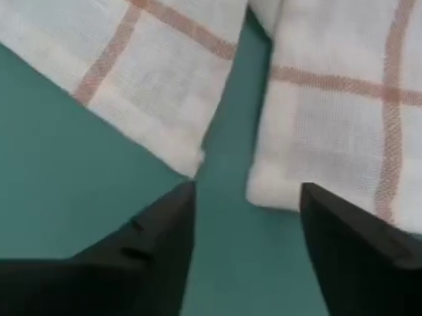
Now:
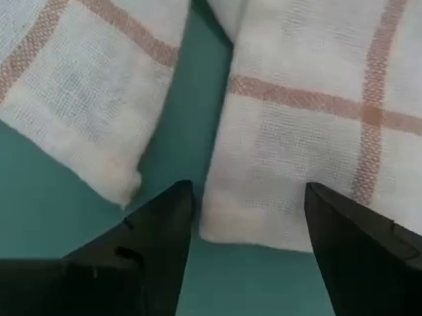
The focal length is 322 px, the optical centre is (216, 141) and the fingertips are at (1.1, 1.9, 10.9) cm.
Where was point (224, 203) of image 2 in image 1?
[268, 172]
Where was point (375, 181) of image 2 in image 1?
[398, 149]
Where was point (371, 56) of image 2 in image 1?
[389, 46]
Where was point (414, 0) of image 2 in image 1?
out of view
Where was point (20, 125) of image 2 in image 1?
[107, 114]
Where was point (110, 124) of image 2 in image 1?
[178, 111]
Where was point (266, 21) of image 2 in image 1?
[299, 20]
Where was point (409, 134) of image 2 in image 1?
out of view
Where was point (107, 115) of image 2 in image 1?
[176, 104]
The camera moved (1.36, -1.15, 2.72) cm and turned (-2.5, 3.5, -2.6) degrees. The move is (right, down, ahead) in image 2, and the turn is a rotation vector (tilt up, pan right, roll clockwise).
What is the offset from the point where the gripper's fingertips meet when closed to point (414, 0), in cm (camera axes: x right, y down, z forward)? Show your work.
Same point in image 1: out of view, so can't triangulate
Depth by eye ≈ 11.8 cm
Right of the camera = (x - centre x) × depth / focal length = (414 - 216) × 11.8 / 322 = 7.3 cm
Down from the camera = (y - centre y) × depth / focal length = (0 - 141) × 11.8 / 322 = -5.2 cm
From the fingertips = (right, down, depth) - fingertips = (7.3, -5.2, 11.8) - (1.1, 1.9, 10.9) = (6.2, -7.1, 0.9) cm
Between the fingers? no
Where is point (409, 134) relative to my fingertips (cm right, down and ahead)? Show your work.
Same point in image 1: out of view, so can't triangulate
Depth by eye ≈ 11.7 cm
Right of the camera = (x - centre x) × depth / focal length = (409 - 216) × 11.7 / 322 = 7.0 cm
Down from the camera = (y - centre y) × depth / focal length = (134 - 141) × 11.7 / 322 = -0.3 cm
From the fingertips = (right, down, depth) - fingertips = (7.0, -0.3, 11.7) - (1.1, 1.9, 10.9) = (5.9, -2.2, 0.8) cm
Between the fingers? no
